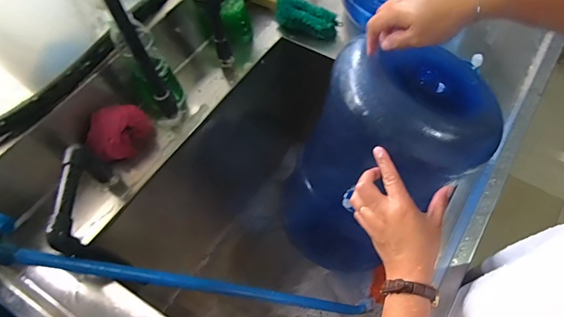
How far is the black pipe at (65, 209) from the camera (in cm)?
50.1
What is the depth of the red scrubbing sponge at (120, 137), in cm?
59.4
